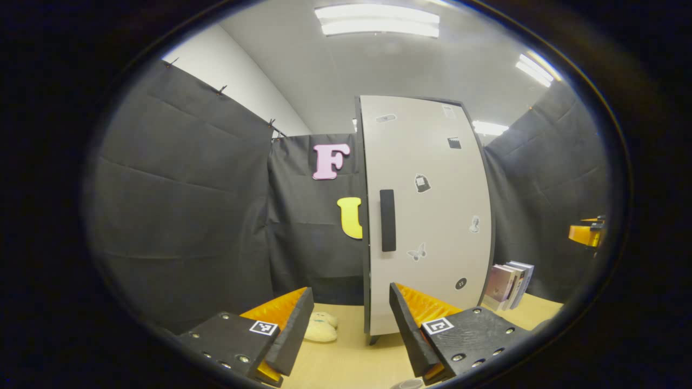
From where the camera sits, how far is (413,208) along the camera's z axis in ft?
1.417

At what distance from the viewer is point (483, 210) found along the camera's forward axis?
0.416 metres

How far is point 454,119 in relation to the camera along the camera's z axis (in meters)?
0.468

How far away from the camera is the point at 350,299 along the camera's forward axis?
3.421ft

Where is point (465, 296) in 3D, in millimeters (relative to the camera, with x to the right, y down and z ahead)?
(389, 362, 375)

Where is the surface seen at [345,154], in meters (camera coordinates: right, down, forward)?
(-0.004, -0.424, 1.401)

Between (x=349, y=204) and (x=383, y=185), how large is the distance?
796mm

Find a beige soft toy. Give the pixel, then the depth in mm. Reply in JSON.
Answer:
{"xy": [319, 328], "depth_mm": 481}

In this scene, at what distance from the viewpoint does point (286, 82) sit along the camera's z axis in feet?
6.615

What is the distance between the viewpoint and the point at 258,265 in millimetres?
1010

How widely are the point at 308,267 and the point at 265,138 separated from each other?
1222mm

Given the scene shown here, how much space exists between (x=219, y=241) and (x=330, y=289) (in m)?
0.798

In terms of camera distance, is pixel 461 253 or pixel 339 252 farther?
pixel 339 252

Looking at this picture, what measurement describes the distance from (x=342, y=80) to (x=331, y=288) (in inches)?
111.56

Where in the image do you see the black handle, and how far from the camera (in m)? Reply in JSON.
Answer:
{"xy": [387, 221], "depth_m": 0.427}

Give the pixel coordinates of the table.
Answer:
(346, 362)

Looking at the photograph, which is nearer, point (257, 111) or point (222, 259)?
point (222, 259)

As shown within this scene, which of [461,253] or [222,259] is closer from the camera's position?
[461,253]

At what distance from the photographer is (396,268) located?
1.375ft

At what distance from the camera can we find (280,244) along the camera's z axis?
1.097 metres
